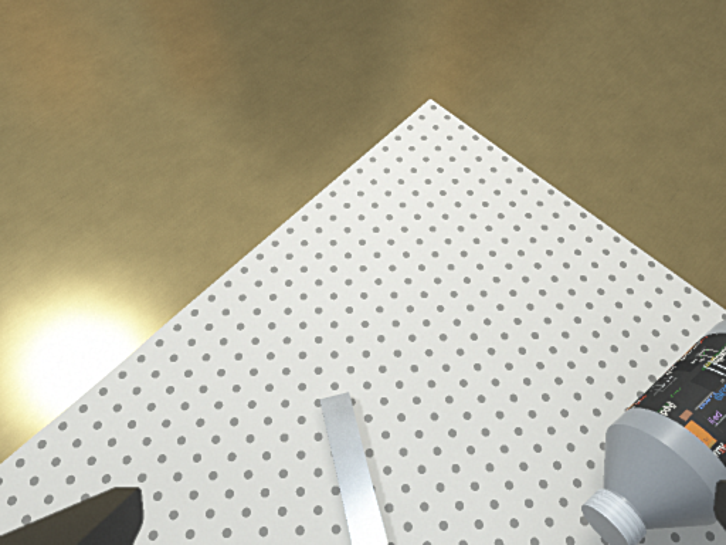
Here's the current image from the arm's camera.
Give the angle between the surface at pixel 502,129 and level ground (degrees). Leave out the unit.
0
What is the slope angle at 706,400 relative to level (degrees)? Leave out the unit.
26
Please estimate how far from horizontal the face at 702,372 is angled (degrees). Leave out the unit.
47
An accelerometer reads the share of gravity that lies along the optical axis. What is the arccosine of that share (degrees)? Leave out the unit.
25
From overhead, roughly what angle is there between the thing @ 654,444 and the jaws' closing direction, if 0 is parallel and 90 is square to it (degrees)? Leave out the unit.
38
